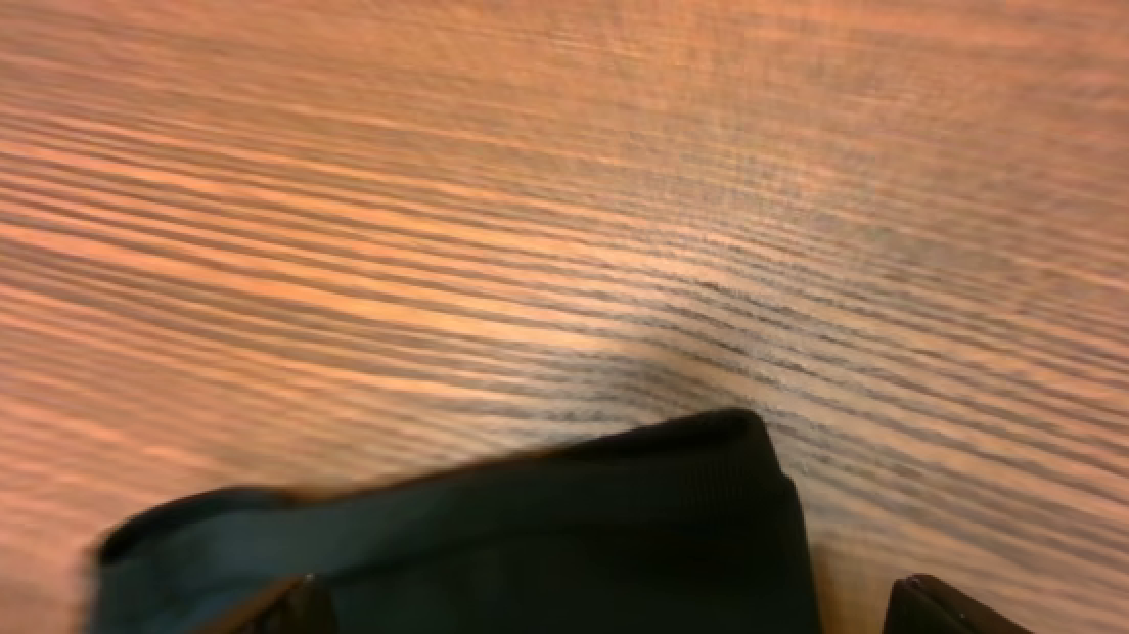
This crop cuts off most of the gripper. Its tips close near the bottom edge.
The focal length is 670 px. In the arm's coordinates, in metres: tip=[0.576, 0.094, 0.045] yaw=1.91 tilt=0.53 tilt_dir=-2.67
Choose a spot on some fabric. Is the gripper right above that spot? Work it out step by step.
Fabric: pixel (569, 585)
Where the gripper would land: (624, 552)
Error right in the picture ≈ -0.011 m
Error up in the picture ≈ -0.008 m
Picture right, in the arm's axes = (cos(yaw), sin(yaw)) = (cos(1.91), sin(1.91)) = (-0.333, 0.943)
Picture up, in the arm's axes = (-sin(yaw), cos(yaw)) = (-0.943, -0.333)
Move = error right × picture right + error up × picture up = -0.011 × (-0.333, 0.943) + (-0.008) × (-0.943, -0.333) = (0.011, -0.008) m
Goal = tip + move = (0.576, 0.094) + (0.011, -0.008) = (0.587, 0.086) m
Distance to move = √(0.011² + (-0.008)²) = 0.014 m
Lined up (within 0.02 m)? 0.014 < 0.02, so yes
